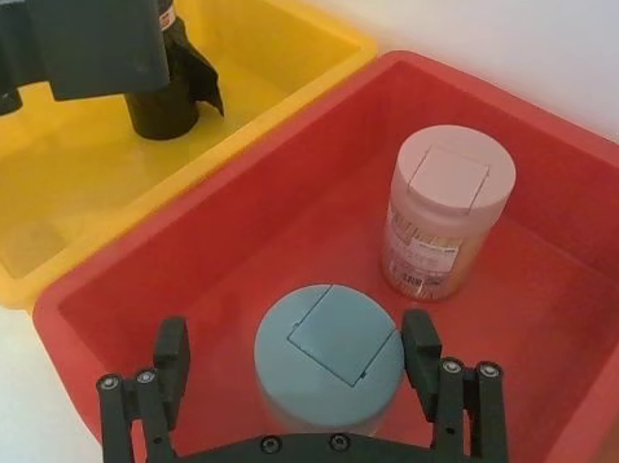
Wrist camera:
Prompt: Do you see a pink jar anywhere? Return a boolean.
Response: true

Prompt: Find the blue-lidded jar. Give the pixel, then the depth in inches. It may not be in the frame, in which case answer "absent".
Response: (x=326, y=347), 6 in

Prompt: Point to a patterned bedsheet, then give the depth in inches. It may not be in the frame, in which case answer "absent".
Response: absent

